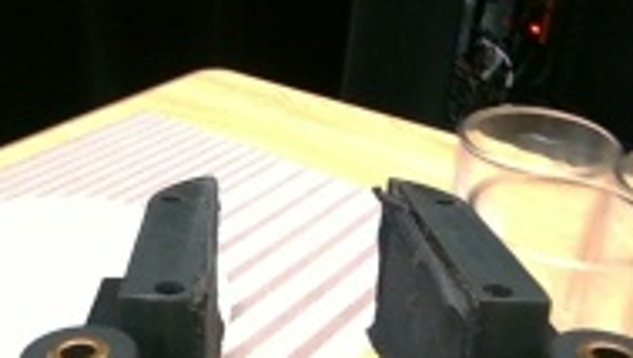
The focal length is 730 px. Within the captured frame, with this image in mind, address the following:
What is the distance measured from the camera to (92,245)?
15.91 inches

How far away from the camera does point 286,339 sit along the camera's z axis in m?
0.354

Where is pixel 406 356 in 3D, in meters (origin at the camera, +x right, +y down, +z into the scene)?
(0.012, 0.023, 0.096)

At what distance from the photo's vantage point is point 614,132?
6.023 ft

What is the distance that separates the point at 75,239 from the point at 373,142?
244 mm

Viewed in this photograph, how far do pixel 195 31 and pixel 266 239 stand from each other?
3.917 feet

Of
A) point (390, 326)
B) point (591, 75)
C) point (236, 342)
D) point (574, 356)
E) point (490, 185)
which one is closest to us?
point (574, 356)

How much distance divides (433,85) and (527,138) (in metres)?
1.306

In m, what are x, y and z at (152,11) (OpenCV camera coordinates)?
(-0.345, -0.348, 1.510)

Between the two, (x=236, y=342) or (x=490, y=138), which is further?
(x=236, y=342)

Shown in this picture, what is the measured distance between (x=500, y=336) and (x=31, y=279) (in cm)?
35.0

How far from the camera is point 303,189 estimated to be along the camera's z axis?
1.614 feet

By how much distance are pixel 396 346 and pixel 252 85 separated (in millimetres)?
571

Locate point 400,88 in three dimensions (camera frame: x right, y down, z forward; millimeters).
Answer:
(179, -197, 1648)

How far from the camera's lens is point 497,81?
186.2cm

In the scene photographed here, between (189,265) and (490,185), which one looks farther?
(490,185)

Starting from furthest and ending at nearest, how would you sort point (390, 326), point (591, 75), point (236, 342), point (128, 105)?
point (591, 75) > point (128, 105) > point (236, 342) > point (390, 326)

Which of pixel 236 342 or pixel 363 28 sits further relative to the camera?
pixel 363 28

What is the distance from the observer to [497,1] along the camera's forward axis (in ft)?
6.119

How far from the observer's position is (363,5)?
147.3 cm

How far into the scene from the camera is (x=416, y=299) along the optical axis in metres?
0.093

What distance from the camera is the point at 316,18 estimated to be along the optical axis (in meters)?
1.478

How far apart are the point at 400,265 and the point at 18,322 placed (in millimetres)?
300
